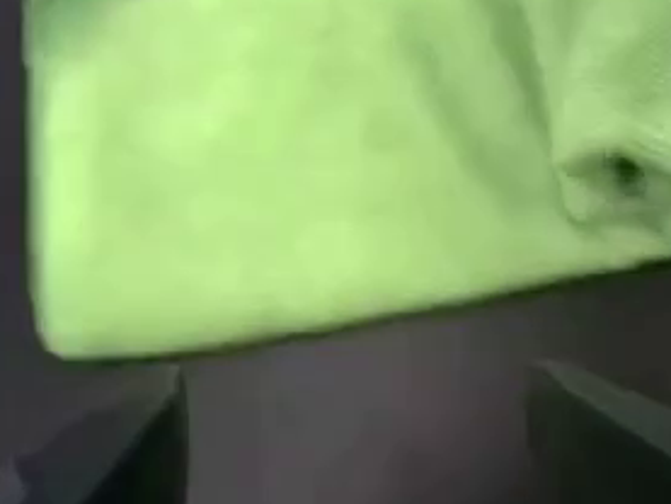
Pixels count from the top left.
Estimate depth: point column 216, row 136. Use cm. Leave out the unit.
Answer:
27.2
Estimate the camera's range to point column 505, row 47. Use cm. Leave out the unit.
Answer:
26.5
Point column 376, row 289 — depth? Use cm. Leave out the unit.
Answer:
24.5
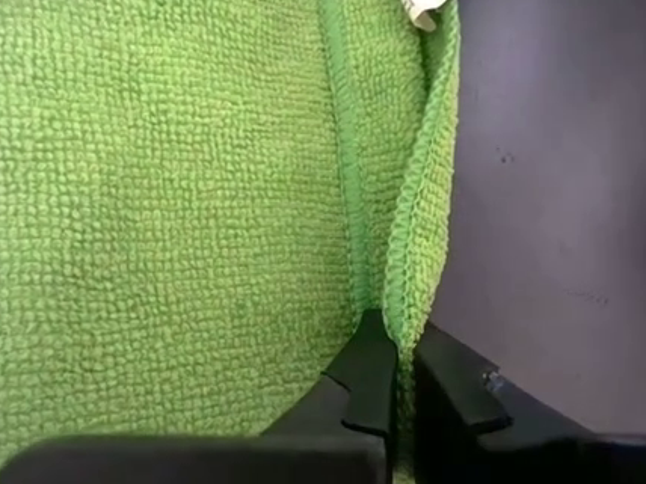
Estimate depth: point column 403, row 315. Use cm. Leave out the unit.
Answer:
9.1
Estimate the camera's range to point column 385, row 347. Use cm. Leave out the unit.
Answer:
8.4
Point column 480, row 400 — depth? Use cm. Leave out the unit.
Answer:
6.5
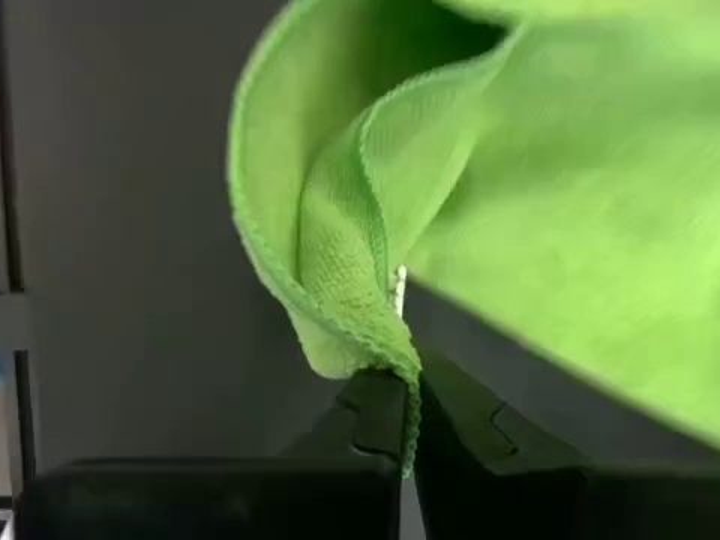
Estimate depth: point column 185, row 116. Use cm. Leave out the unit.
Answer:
20.1
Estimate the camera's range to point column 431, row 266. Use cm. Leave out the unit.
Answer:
17.7
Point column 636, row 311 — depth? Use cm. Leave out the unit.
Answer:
17.8
